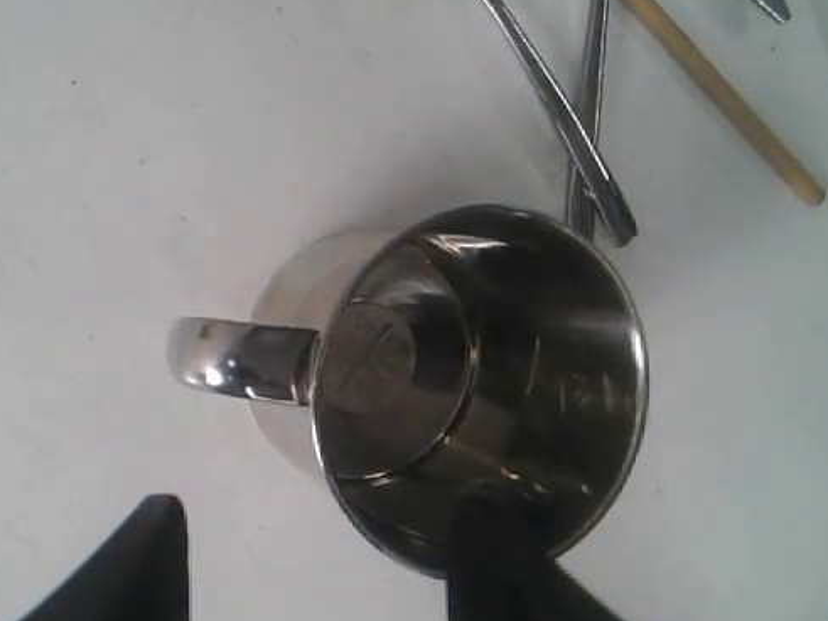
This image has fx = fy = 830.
The steel handled mug: how far in front of the fingers, along the direction the hand points?
[a] 182 mm [b] 258 mm [c] 128 mm
[c]
Is the steel handled mug leftward or rightward of the gripper?
[a] left [b] right
[b]
